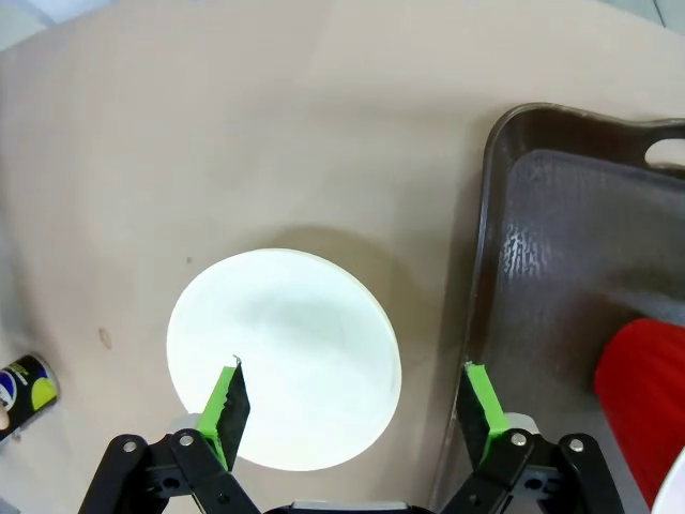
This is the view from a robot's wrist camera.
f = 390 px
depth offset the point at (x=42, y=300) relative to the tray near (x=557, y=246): 60 mm.
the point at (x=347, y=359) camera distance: 176 mm.
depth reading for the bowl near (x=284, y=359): 183 mm.
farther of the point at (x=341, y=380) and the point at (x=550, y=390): The point at (x=550, y=390).
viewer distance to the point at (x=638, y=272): 185 mm.
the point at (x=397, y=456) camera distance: 231 mm.
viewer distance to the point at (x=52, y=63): 208 mm.
